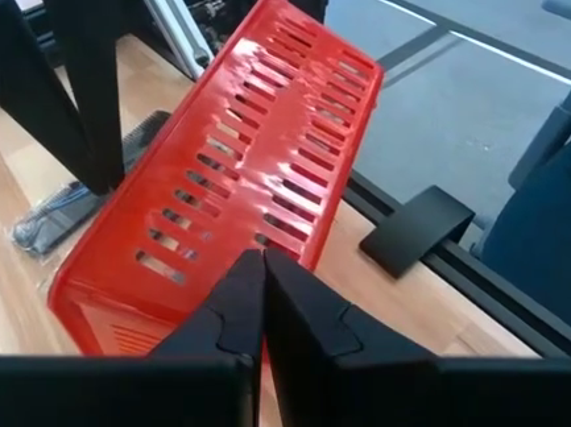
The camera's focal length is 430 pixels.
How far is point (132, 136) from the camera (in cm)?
28.7
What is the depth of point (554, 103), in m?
1.439
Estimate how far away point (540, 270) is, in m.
0.419
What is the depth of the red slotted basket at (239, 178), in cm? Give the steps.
Real size ~ 5.8 cm
Edge pixels: (149, 146), (312, 269)
Apparent size = sqrt((312 - 149)**2 + (269 - 146)**2) = 204 px
Distance from the camera = focal length * real size / apparent size = 430 * 5.8 / 204 = 12.2 cm
